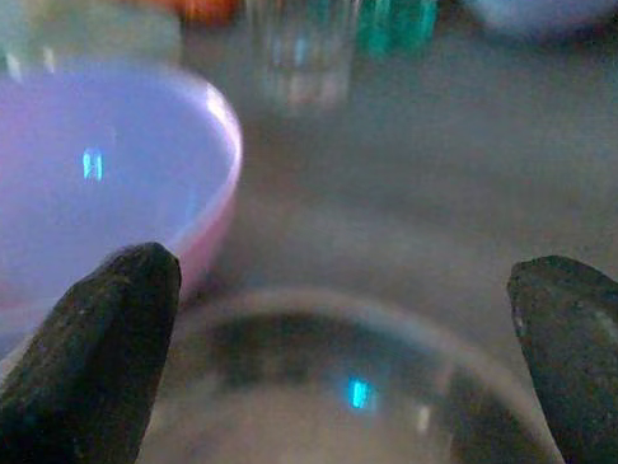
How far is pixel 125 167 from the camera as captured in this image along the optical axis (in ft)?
0.733

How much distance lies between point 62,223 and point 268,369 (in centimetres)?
12.1

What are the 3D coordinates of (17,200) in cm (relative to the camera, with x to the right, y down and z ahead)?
(-12.8, -1.4, 21.9)

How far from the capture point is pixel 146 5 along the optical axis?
39.1 centimetres

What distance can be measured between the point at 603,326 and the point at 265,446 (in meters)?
0.116

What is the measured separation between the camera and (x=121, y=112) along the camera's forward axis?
0.218 metres

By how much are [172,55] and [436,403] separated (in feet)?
0.775

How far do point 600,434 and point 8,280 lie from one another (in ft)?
0.710

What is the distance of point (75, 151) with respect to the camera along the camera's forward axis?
0.224m

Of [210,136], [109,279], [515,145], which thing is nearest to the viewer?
[109,279]

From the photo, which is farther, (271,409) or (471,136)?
(471,136)

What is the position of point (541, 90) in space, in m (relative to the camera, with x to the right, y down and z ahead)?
(0.147, -0.090, 0.334)

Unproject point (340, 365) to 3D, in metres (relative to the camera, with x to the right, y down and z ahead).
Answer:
(0.010, 0.043, 0.167)

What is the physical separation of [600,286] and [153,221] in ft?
0.574

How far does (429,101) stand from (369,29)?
0.073 meters

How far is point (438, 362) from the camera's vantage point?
6.24 inches

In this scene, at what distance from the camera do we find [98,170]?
0.741ft

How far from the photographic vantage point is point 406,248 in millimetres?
233

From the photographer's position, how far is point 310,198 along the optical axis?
0.838 ft

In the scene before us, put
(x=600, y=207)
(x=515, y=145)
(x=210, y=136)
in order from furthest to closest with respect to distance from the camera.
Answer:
(x=515, y=145) → (x=600, y=207) → (x=210, y=136)

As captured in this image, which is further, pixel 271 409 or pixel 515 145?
pixel 515 145

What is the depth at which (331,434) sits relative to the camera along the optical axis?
6.36 inches

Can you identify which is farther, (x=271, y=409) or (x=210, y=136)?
(x=210, y=136)
